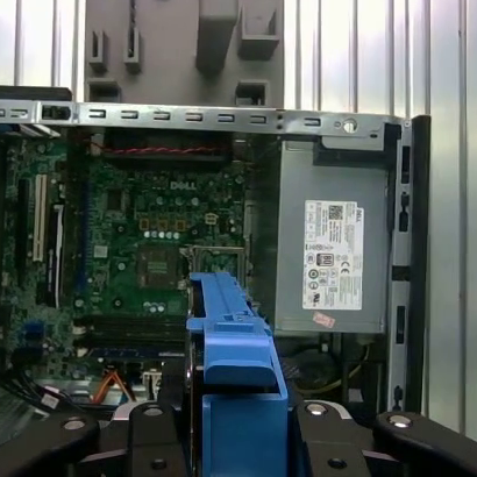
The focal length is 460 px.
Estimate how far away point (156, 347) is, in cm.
45.7
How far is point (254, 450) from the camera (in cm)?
11.6
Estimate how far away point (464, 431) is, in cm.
49.0
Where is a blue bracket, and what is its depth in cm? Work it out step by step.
Position in the image: (243, 401)
Opposite edges: (204, 378), (281, 370)
Size in pixels = √((281 - 204)² + (378 - 370)²) = 77 px
Physical size ≈ 2.1 cm
Distance = focal length · physical size / size in pixels = 460 · 2.1 / 77 = 12.5 cm
